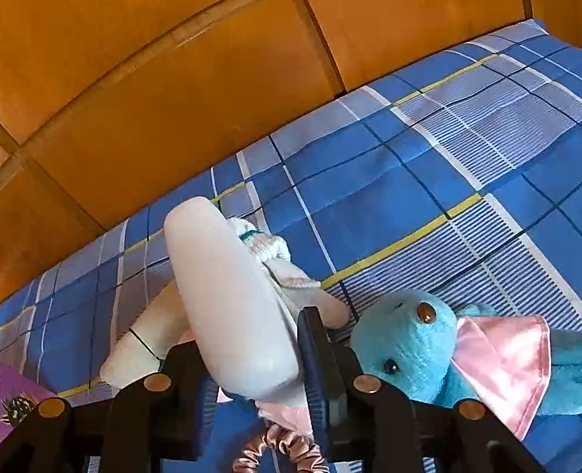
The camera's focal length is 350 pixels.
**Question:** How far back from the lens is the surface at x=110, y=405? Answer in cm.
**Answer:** around 6.9 cm

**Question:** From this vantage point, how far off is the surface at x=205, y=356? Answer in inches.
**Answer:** around 3.4 in

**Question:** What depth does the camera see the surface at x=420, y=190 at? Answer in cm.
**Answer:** around 26.9 cm

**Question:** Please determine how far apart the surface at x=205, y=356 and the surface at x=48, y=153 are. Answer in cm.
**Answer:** around 40.4 cm

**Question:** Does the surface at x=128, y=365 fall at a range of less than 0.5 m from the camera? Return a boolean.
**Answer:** true

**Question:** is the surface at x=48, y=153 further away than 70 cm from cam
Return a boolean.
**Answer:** false

